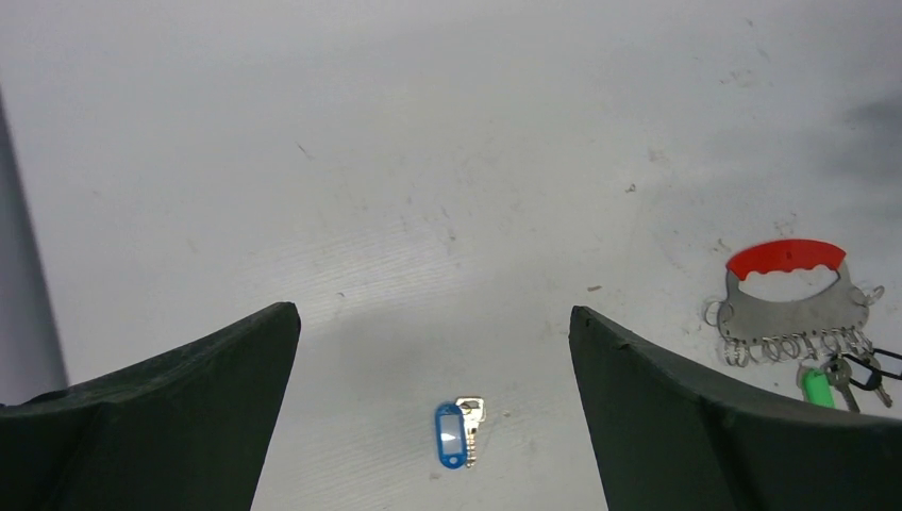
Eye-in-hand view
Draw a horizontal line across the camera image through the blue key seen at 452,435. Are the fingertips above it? yes
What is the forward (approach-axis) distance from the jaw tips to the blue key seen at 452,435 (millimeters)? approx. 37 mm
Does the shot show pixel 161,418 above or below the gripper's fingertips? below
